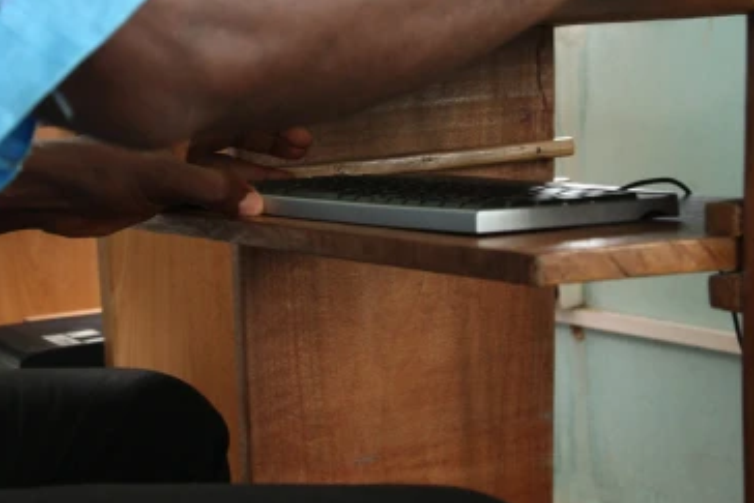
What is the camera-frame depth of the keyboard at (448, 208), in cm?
93.2
